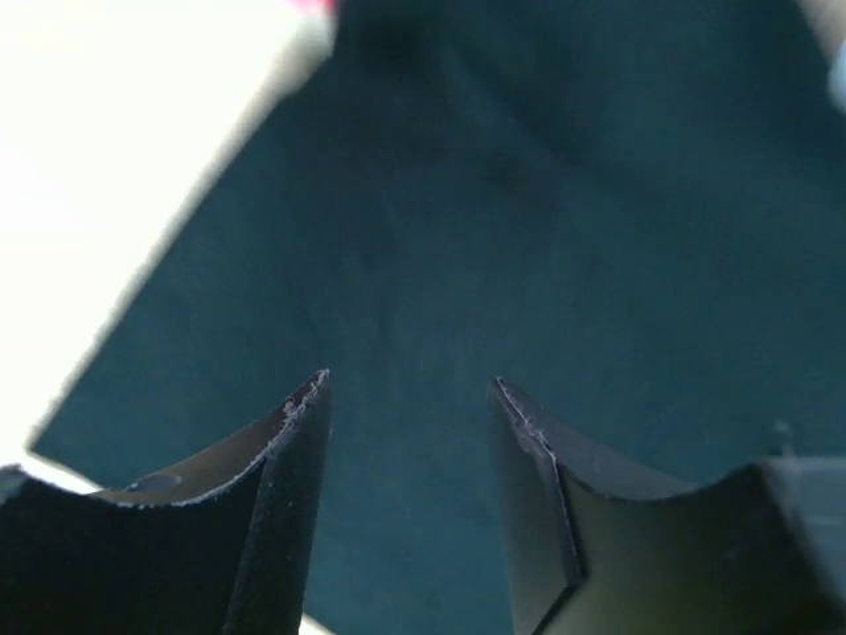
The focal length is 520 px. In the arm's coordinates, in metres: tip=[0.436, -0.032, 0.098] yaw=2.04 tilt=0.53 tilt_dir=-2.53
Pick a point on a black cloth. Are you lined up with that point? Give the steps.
Black cloth: pixel (579, 199)
Going straight down, the gripper lands at: (429, 298)
Offset right in the image ≈ 0.058 m
Offset up in the image ≈ 0.044 m
Image right, in the arm's axes = (cos(yaw), sin(yaw)) = (cos(2.04), sin(2.04)) = (-0.452, 0.892)
Image up, in the arm's axes = (-sin(yaw), cos(yaw)) = (-0.892, -0.452)
Move = offset right × image right + offset up × image up = 0.058 × (-0.452, 0.892) + 0.044 × (-0.892, -0.452) = (-0.065, 0.032) m
Target = tip + move = (0.436, -0.032) + (-0.065, 0.032) = (0.371, 0.000) m
Length of the move = √((-0.065)² + 0.032²) = 0.072 m
Lined up (within 0.02 m)? 0.072 ≥ 0.02, so no
